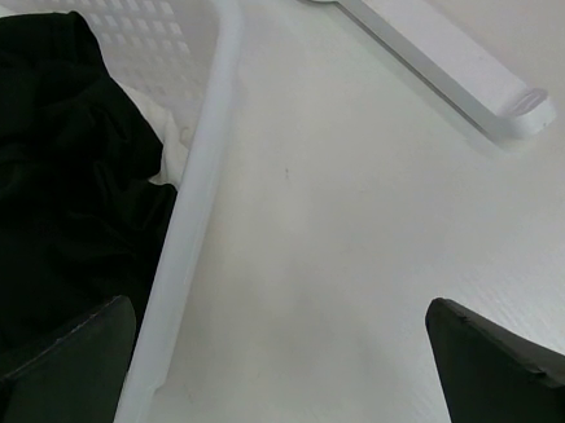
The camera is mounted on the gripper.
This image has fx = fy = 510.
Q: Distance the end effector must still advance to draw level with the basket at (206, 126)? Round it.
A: 4 in.
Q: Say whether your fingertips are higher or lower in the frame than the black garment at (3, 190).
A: Lower.
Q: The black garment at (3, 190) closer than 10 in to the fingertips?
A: Yes.
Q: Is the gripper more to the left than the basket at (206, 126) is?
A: No.
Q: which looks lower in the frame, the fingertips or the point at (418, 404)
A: The point at (418, 404).
